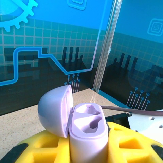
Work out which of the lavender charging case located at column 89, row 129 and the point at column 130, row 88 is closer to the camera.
the lavender charging case located at column 89, row 129
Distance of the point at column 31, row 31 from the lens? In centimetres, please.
52.7 centimetres
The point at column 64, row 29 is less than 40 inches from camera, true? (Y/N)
Y
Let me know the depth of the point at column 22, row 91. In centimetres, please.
60.9 centimetres
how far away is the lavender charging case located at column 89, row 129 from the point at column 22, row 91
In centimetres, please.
60.1 centimetres
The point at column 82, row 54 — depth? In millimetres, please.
773 millimetres
